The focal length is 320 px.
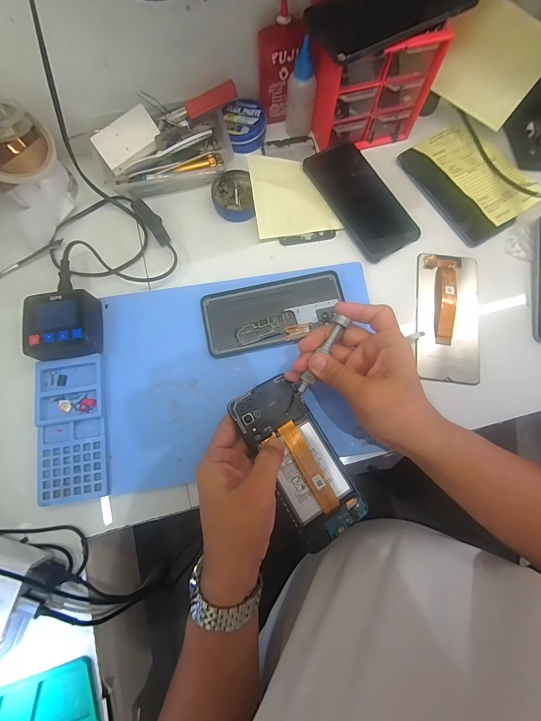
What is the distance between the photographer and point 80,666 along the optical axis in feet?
0.988

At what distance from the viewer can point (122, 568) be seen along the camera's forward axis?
385mm

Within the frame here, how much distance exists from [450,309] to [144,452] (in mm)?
376

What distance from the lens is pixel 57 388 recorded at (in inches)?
13.90

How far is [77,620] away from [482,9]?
75.5 cm

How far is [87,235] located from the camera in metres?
0.401

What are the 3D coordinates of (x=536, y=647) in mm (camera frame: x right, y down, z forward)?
(187, 201, 227)

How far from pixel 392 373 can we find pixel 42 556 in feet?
1.230

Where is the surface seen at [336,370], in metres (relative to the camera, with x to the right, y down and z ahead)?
(0.059, 0.009, 0.291)

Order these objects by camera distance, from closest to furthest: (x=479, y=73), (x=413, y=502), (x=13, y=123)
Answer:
(x=13, y=123)
(x=479, y=73)
(x=413, y=502)

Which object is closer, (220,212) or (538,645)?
(538,645)

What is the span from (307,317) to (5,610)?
39.2 cm

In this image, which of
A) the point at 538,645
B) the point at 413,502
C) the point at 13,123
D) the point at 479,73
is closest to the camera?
the point at 538,645

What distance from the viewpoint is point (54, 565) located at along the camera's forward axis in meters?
0.314

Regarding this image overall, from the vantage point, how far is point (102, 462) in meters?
0.335

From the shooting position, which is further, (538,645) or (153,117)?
(153,117)

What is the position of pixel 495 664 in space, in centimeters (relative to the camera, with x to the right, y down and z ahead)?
(15.6, 21.1, 22.5)

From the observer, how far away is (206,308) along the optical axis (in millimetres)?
378

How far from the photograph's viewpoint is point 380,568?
1.074ft

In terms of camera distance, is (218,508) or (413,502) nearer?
(218,508)

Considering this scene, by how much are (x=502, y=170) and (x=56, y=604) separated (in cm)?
70.2

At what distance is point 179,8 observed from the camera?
0.335 metres

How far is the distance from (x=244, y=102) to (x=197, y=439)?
1.429 ft
